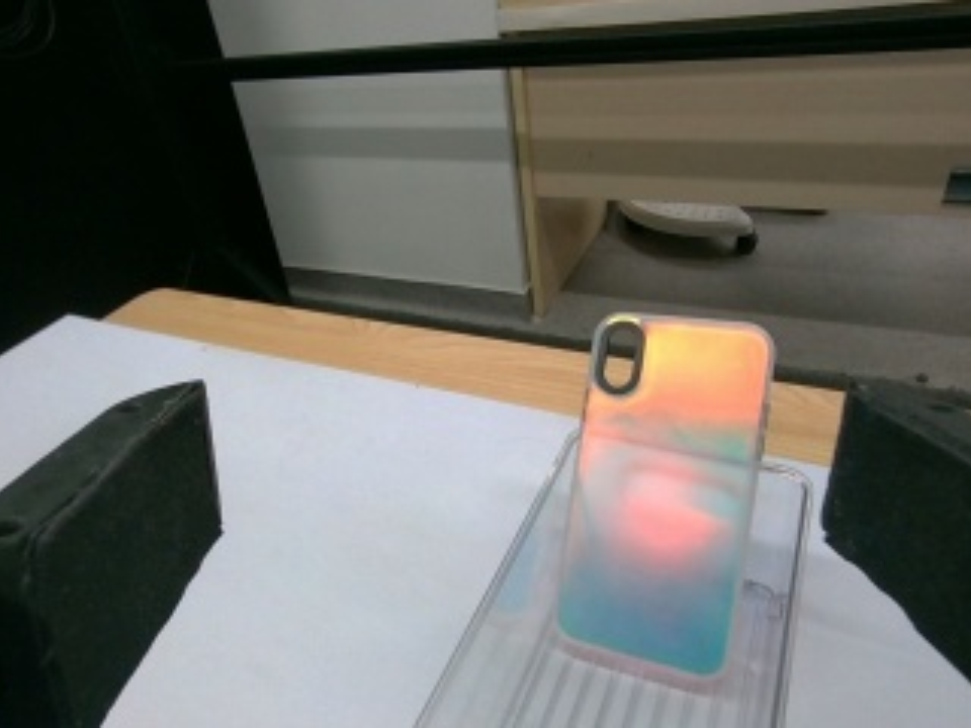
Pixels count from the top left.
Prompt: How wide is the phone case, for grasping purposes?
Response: 6.9 centimeters.

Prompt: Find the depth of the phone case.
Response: 27.2 centimeters.

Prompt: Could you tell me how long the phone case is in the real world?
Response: 14.7 centimeters.

